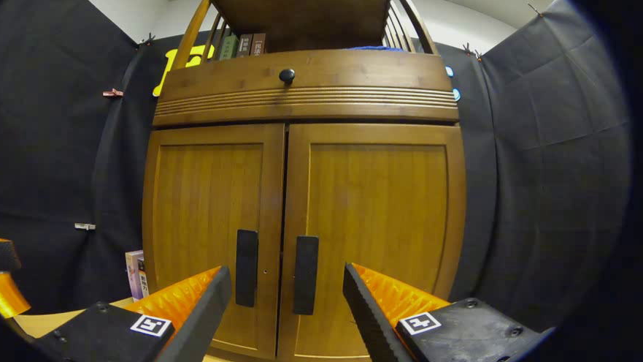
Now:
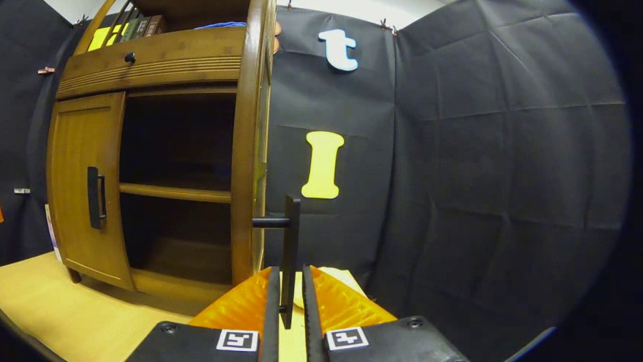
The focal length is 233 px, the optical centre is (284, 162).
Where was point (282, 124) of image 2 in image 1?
hidden
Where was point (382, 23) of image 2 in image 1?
[466, 47]
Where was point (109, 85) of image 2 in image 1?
[254, 112]
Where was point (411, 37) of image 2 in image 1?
[497, 62]
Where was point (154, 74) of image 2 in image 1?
[328, 102]
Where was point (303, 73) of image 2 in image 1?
hidden
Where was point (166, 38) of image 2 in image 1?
[330, 57]
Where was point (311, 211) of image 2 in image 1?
hidden
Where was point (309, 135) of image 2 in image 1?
hidden
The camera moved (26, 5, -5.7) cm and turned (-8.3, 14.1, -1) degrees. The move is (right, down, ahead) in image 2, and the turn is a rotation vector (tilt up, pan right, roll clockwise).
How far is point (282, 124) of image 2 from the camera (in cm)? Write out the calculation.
Match in image 1: hidden, so can't triangulate
Estimated depth ≈ 102.4 cm
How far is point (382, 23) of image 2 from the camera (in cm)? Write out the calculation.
Match in image 1: (466, 47)
Lens distortion: too large to triangulate
Estimated depth ≈ 111.3 cm
